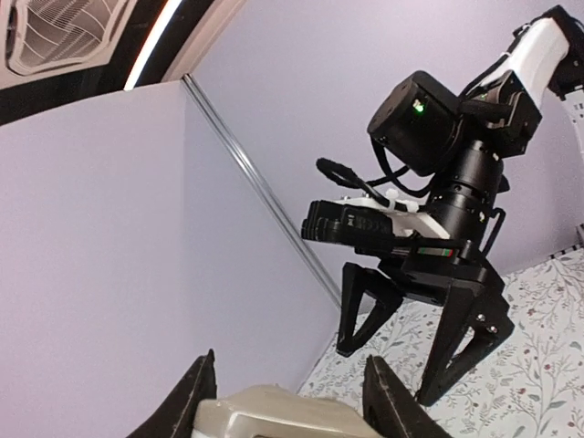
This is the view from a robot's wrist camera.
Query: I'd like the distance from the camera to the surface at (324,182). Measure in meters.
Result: 0.835m.
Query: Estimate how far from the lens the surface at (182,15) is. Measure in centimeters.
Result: 236.8cm.
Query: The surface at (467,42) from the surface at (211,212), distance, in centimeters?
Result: 73.2cm.
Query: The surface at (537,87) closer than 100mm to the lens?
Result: Nope.
